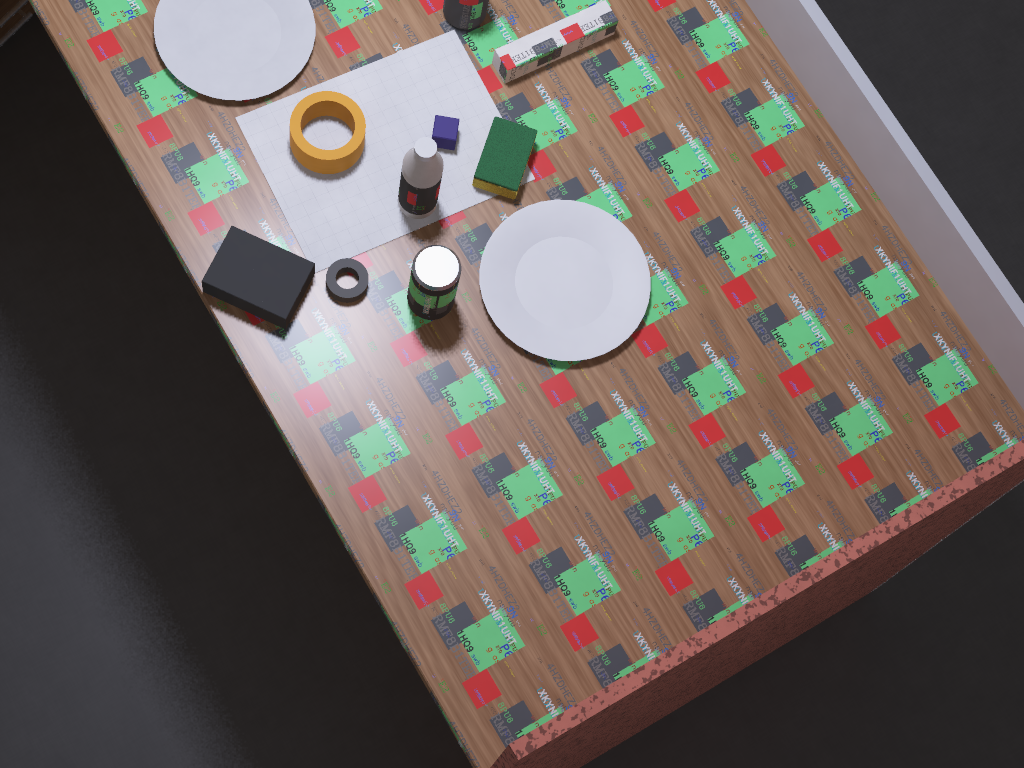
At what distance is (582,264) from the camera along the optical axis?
2.729 m

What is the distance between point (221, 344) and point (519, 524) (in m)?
1.181

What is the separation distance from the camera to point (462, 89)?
9.174 feet

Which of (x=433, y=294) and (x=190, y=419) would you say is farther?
(x=190, y=419)

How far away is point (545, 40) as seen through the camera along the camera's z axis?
9.153ft

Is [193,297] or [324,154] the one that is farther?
[193,297]

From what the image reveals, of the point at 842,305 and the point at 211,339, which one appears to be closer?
the point at 842,305

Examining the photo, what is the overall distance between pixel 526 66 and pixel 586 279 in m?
0.329

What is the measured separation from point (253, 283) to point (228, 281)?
0.034 metres

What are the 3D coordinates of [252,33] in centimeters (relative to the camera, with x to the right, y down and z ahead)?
(-37.3, -50.4, 278.4)

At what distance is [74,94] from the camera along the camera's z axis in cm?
373.9

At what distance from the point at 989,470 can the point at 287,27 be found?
1.191 meters

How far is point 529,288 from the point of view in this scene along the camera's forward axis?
2.709m

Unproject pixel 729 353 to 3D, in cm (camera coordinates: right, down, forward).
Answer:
(30.5, -4.3, 271.6)

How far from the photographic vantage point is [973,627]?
3.604 meters

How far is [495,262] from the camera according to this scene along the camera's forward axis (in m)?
2.706

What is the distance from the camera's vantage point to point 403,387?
8.686ft

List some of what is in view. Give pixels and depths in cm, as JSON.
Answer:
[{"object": "can", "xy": [433, 282], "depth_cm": 256.9}, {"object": "sponge", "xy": [504, 157], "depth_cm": 273.1}]
